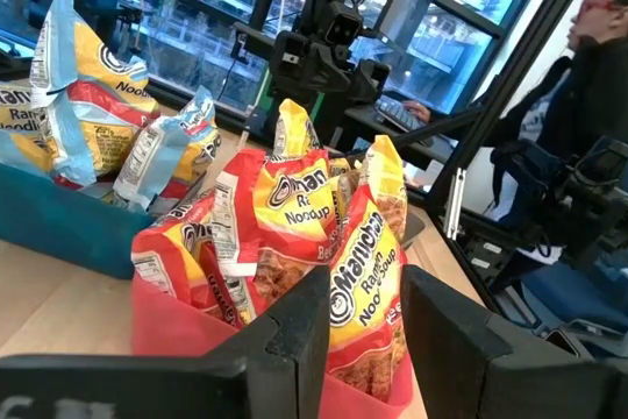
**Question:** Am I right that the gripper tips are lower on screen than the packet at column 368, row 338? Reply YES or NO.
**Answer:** NO.

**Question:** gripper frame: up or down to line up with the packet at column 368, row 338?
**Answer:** In the tool frame, pointing straight at the packet at column 368, row 338 requires the gripper to move down.

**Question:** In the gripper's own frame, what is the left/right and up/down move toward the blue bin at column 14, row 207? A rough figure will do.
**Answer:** Move the gripper 23 centimeters to the left and 3 centimeters down.

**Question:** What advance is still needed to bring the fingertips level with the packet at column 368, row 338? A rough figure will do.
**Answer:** About 9 centimeters.

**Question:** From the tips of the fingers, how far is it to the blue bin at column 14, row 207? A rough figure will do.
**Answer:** I estimate 27 centimeters.

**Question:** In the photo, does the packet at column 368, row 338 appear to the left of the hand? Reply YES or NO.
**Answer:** NO.

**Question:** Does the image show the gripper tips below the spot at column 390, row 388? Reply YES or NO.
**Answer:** NO.

